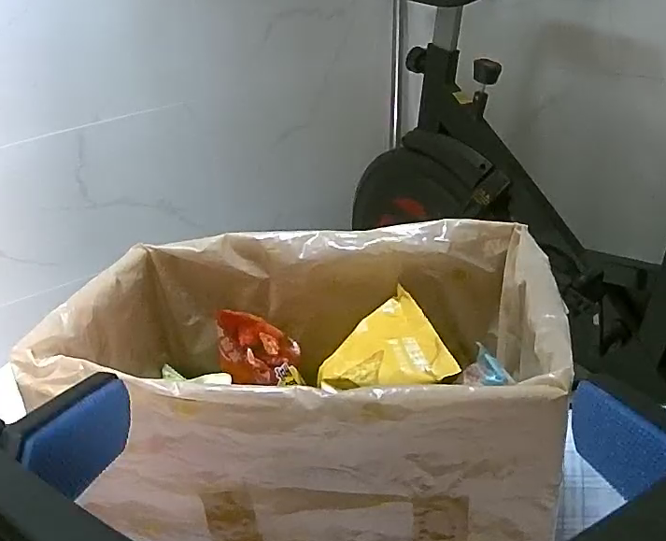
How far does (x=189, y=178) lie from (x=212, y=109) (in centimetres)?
16.0

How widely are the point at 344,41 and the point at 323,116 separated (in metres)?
0.196

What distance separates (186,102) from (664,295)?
1.030 m

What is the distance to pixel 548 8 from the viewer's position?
1.389m

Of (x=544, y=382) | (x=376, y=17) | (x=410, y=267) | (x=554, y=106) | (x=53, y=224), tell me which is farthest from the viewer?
(x=376, y=17)

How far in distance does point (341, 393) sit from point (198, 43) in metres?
1.269

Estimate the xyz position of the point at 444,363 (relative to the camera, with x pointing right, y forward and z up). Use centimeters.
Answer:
(6.5, 40.6, -5.5)

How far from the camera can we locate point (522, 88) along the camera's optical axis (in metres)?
1.530

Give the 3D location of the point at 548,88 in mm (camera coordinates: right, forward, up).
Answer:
(480, 1467, 401)

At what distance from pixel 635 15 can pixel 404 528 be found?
121.6cm

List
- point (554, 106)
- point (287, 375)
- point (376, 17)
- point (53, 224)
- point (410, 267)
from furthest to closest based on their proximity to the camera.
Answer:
point (376, 17) > point (554, 106) > point (53, 224) > point (410, 267) > point (287, 375)

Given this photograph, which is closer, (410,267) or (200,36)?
(410,267)

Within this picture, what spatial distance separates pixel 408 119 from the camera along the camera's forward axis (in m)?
1.814

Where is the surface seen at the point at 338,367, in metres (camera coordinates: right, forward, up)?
(0.004, 0.457, -0.064)

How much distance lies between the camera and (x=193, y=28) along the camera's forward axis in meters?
1.416

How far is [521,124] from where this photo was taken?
156.5cm

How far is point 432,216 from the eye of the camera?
1.466m

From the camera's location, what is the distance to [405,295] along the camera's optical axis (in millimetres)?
493

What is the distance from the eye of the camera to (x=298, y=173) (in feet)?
5.450

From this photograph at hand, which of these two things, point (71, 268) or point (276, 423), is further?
point (71, 268)

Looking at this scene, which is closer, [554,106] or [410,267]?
[410,267]

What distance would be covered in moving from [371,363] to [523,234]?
13.8cm

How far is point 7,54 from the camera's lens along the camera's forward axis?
3.890 feet
